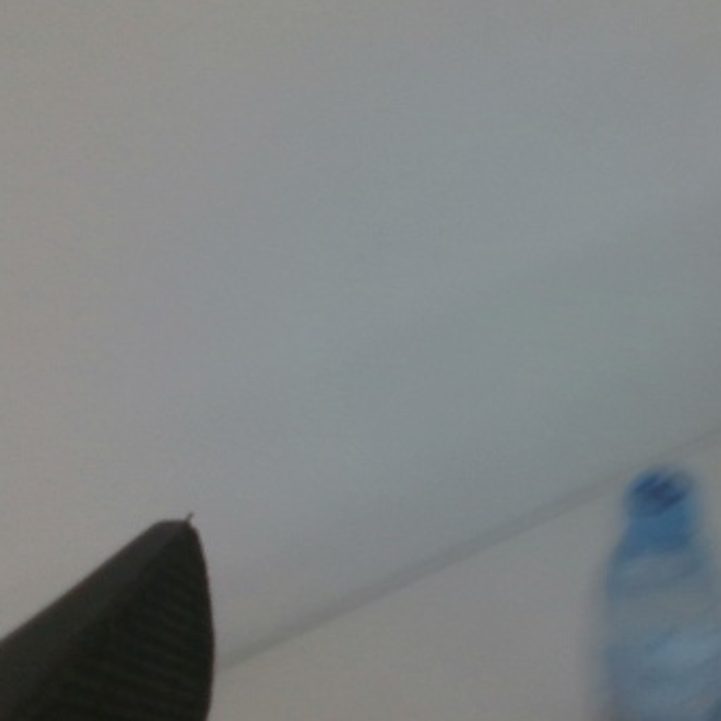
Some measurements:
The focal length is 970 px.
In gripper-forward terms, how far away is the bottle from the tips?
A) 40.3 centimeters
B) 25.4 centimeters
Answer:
B
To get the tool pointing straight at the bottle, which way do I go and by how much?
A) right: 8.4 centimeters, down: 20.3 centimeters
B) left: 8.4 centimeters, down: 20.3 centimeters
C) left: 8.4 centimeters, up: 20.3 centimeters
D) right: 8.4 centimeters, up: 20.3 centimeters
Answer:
A
